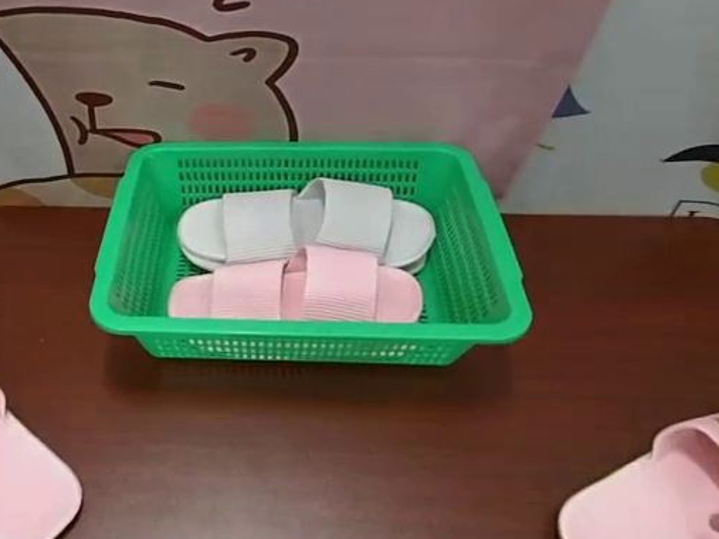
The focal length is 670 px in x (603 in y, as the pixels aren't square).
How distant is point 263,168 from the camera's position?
679 mm

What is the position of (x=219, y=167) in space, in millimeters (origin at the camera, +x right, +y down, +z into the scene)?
(-144, -117, 677)

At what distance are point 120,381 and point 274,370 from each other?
14.0 cm

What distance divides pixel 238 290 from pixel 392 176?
0.218 meters

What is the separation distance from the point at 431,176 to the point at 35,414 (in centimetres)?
46.1

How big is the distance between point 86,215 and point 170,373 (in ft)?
0.960

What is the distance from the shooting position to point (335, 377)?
0.615 metres

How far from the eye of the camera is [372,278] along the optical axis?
0.629 metres

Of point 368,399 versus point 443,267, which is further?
point 443,267

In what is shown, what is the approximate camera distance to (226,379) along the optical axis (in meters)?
0.596

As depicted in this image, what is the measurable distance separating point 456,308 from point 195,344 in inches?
9.53

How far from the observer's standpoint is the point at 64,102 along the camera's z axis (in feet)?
1.992

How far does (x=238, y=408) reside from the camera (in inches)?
22.84

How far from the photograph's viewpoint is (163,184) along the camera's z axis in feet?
2.221

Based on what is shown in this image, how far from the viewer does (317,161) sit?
69.4 cm

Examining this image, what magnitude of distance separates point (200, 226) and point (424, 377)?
266 millimetres

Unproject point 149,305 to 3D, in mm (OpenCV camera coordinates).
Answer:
(-198, 39, 613)

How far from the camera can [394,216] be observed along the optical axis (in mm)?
700

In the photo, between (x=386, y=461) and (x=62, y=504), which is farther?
(x=386, y=461)

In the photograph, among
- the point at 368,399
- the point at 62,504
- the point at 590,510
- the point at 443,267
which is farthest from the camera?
the point at 443,267

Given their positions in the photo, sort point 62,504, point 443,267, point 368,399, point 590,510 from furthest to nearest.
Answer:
point 443,267 → point 368,399 → point 590,510 → point 62,504

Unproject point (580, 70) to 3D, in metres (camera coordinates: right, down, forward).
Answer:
(0.194, -0.201, 0.647)
